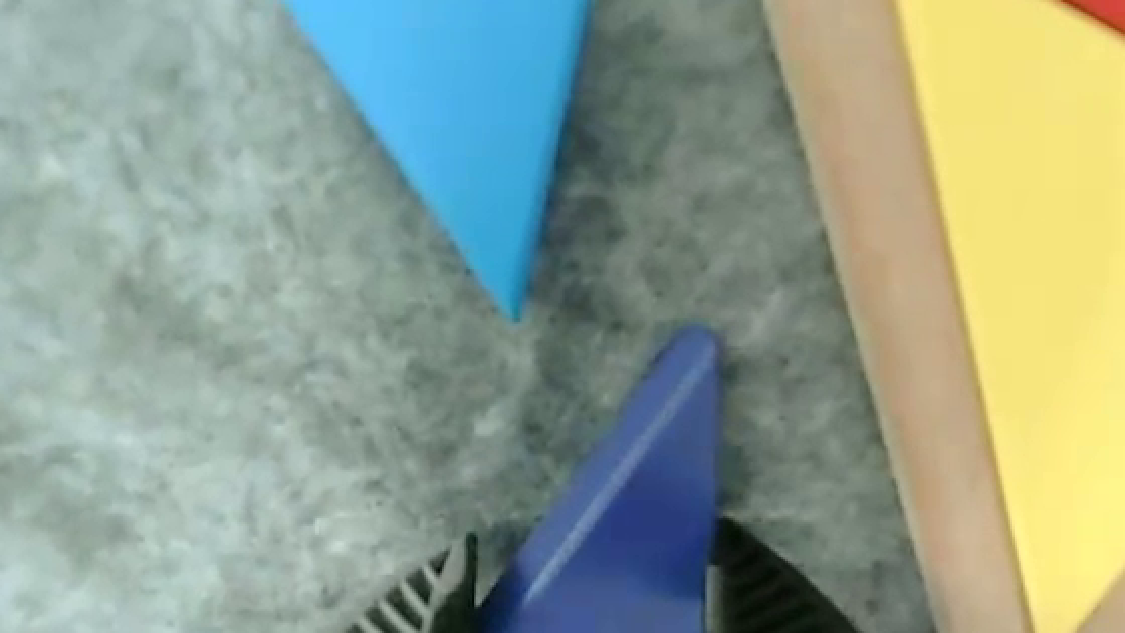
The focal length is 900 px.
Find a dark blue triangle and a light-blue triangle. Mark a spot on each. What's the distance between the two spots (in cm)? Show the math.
Dark blue triangle: pixel (597, 611), depth ≈ 11.0 cm
Light-blue triangle: pixel (455, 55), depth ≈ 8.1 cm
Difference across the image ≈ 5.6 cm
Depth difference = 11.0 - 8.1 = 2.9 cm
Straight-line distance = sqrt(difference across the image^2 + depth difference^2) = sqrt(5.6^2 + 2.9^2) = 6.3 cm
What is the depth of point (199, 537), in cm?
11.3
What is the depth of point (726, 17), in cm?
8.7
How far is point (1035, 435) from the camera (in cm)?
10.3
